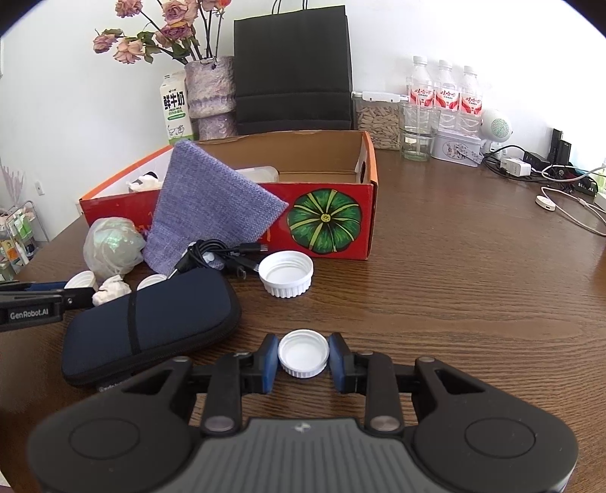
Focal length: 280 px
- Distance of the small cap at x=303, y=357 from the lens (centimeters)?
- 13.9 centimetres.
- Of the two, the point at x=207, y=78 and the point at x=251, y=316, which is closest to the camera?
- The point at x=251, y=316.
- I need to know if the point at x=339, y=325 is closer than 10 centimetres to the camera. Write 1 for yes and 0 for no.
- 0
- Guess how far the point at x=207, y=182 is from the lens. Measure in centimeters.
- 19.4 centimetres.
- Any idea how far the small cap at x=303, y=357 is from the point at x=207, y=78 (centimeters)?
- 63.8 centimetres.
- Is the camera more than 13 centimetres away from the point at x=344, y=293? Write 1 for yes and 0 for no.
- 1
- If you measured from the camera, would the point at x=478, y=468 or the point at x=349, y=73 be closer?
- The point at x=478, y=468.
